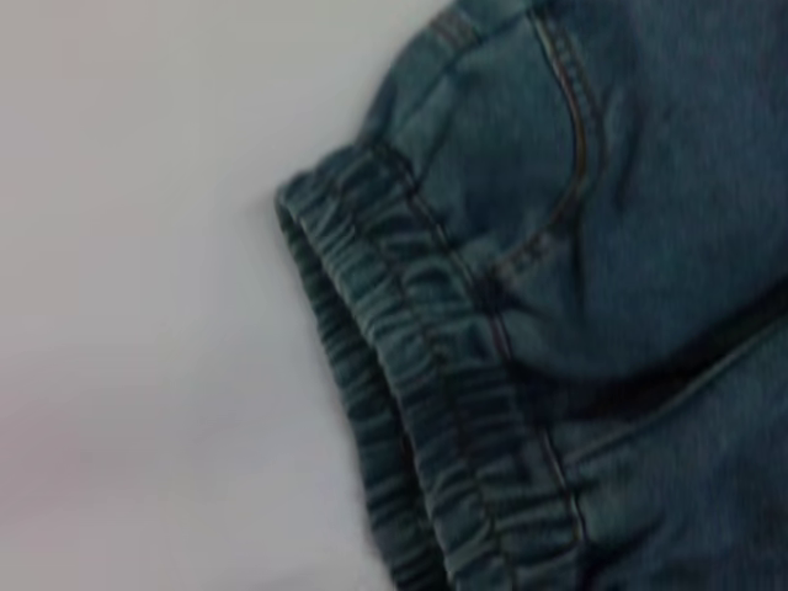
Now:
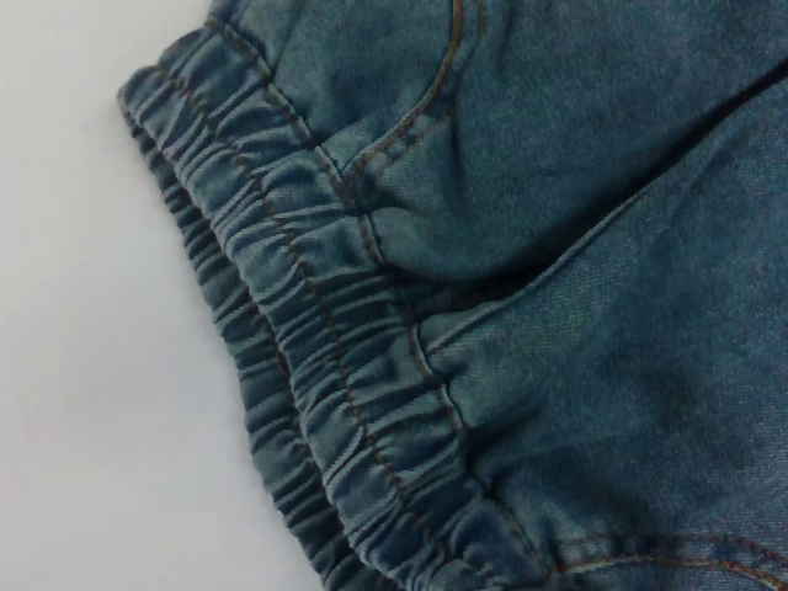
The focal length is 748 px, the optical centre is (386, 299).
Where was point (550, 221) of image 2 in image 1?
[663, 337]
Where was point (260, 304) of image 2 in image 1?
[394, 386]
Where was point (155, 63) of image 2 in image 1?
[313, 169]
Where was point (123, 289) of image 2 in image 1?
[259, 364]
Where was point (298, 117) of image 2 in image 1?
[437, 225]
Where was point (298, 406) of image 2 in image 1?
[423, 487]
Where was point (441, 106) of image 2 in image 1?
[563, 227]
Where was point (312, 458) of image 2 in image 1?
[435, 540]
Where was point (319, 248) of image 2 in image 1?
[452, 341]
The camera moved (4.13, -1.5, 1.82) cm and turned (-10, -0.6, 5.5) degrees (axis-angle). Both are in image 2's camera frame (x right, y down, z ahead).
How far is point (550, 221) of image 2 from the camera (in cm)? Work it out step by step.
In image 1: (663, 337)
Lens distortion: small
Without the rotation = (663, 337) rotated by (10, 0.6, -5.5) degrees = (671, 178)
Parallax in x = 671 − 550 = 121 px
Pixels from centre = 671 − 386 = 285 px
Depth = (focal length × move right − pixels from centre × move ahead) ÷ parallax = (748 × 4.13 − 285 × 1.82) ÷ 121 = (3089.24 − 518.7) ÷ 121 = 2570.54 ÷ 121 = 21.2 cm
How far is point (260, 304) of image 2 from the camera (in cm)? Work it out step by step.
In image 1: (394, 386)
Lens distortion: small
Without the rotation = (394, 386) rotated by (10, 0.6, -5.5) degrees = (404, 254)
Parallax in x = 404 − 260 = 144 px
Pixels from centre = 404 − 386 = 18 px
Depth = (focal length × move right − pixels from centre × move ahead) ÷ parallax = (748 × 4.13 − 18 × 1.82) ÷ 144 = (3089.24 − 32.76) ÷ 144 = 3056.48 ÷ 144 = 21.2 cm
